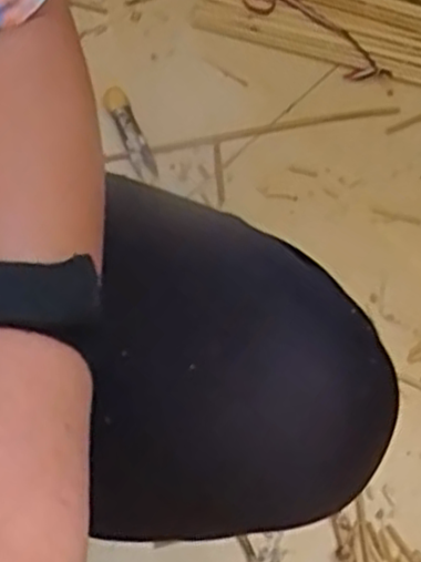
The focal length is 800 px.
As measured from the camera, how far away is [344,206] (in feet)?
2.394

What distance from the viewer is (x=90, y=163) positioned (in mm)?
301

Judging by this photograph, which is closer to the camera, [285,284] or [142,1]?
[285,284]

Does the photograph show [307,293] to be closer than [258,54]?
Yes

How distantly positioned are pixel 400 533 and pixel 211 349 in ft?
1.475

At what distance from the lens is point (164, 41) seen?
76.8 centimetres

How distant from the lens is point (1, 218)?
260mm

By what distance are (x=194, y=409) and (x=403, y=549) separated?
442 millimetres

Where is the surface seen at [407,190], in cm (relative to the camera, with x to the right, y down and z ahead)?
(18.2, -8.4, 72.9)

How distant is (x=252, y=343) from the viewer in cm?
28.8

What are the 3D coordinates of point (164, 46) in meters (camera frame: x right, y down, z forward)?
(-0.044, -0.227, 0.766)

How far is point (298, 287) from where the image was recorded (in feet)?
1.068

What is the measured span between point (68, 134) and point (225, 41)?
0.495 m

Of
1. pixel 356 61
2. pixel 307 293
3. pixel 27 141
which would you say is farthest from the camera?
pixel 356 61

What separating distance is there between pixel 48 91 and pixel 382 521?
1.648 ft

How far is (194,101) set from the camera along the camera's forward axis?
2.463 ft

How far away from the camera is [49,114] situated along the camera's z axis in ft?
0.961

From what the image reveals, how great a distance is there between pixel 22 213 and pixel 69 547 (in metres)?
0.106

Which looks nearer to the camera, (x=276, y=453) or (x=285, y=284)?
(x=276, y=453)

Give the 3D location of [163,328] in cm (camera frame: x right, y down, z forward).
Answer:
(-1.7, 1.7, 28.7)

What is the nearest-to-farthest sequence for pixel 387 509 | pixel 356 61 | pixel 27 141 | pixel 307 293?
pixel 27 141
pixel 307 293
pixel 387 509
pixel 356 61

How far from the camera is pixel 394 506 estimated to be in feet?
2.200

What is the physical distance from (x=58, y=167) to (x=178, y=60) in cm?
50.7
